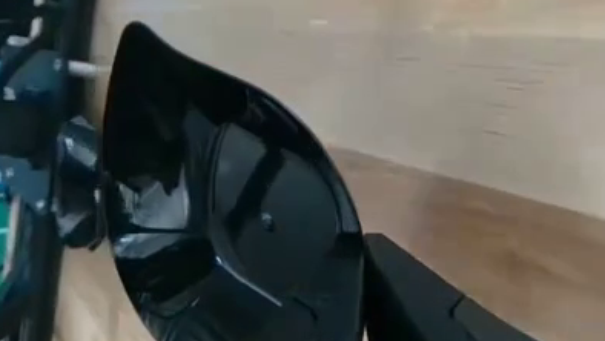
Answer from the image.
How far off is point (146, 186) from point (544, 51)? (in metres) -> About 0.12 m
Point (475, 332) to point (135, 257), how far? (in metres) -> About 0.12 m
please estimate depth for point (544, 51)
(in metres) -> About 0.13 m
